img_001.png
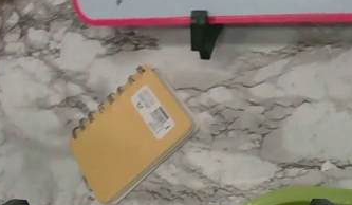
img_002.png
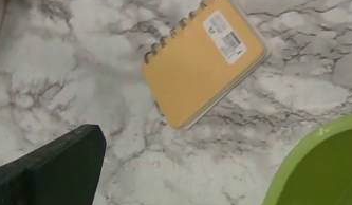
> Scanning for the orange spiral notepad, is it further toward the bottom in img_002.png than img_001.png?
no
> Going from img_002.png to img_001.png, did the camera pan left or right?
right
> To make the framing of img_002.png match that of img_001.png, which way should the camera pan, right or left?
right
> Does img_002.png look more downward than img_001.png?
yes
